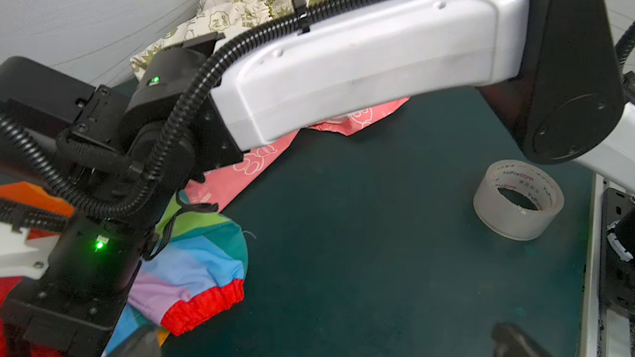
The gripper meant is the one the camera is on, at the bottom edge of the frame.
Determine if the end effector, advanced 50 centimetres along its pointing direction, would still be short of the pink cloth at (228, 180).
no
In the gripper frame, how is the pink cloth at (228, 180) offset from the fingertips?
left by 0.123 metres, down by 0.131 metres, forward by 0.314 metres
